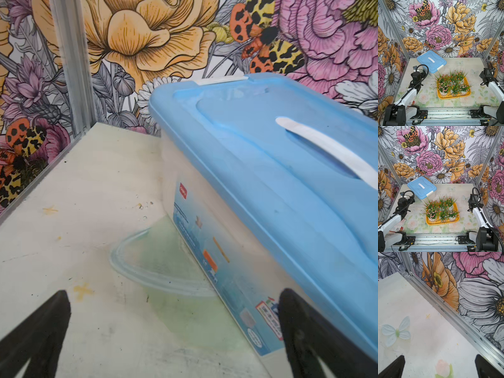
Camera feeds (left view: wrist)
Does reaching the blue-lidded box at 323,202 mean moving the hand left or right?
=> I'd say right.
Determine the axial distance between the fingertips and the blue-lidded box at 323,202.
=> Estimated 6.7 centimetres.
